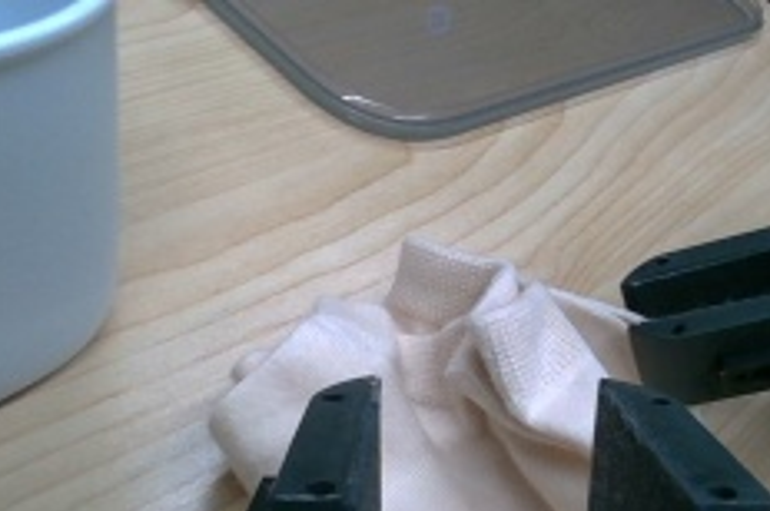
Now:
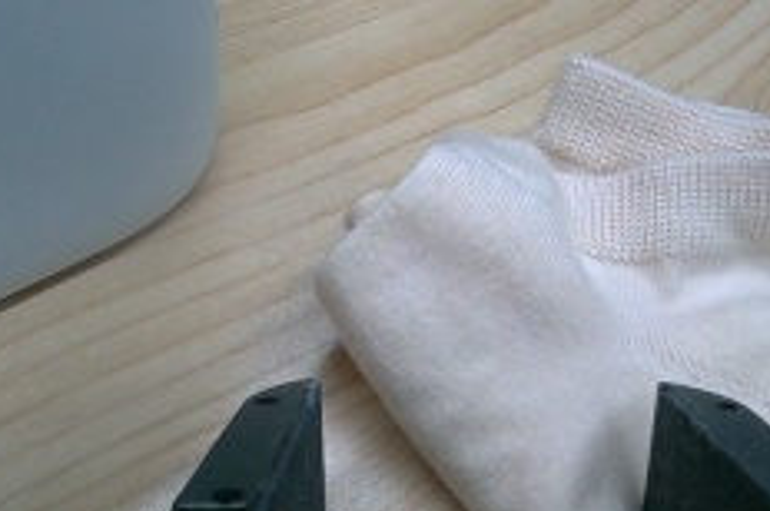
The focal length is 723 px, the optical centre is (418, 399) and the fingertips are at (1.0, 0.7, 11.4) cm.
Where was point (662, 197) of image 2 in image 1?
[474, 350]
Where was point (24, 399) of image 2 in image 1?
out of view
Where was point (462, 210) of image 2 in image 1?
[326, 367]
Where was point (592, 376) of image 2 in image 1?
[424, 492]
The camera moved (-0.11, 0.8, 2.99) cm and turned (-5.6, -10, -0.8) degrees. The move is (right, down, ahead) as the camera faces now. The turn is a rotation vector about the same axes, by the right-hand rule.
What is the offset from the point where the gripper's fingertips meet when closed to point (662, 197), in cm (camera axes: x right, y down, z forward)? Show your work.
Same point in image 1: (474, 350)
Lens distortion: small
With the camera's turn undone = (474, 350) rotated by (5.6, 10, 0.8) degrees = (607, 277)
Disparity in y = 277 - 197 = 80 px
Pixels from centre = 277 - 399 = -122 px
Depth = (focal length * move down - pixels from centre * move ahead) / disparity = (723 * 0.8 - (-122) * 2.99) / 80 = (578.4 - (-364.78)) / 80 = 943.18 / 80 = 11.8 cm
Right of the camera = (x - centre x) * depth / focal length = (662 - 418) * 11.8 / 723 = 4.0 cm
Down from the camera = (y - centre y) * depth / focal length = (197 - 399) * 11.8 / 723 = -3.3 cm
From the fingertips = (right, down, depth) - fingertips = (4.0, -3.3, 11.8) - (1.0, 0.7, 11.4) = (3.0, -4.0, 0.4) cm
Between the fingers? no
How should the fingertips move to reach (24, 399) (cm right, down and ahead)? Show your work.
Same point in image 1: out of view, so can't triangulate
Depth: about 11.2 cm
Right of the camera = (x - centre x) * depth / focal length = (24 - 418) * 11.2 / 723 = -6.1 cm
Down from the camera = (y - centre y) * depth / focal length = (399 - 399) * 11.2 / 723 = 0.0 cm
From the fingertips = (right, down, depth) - fingertips = (-6.1, 0.0, 11.2) - (1.0, 0.7, 11.4) = (-7.1, -0.7, -0.2) cm
Between the fingers? no
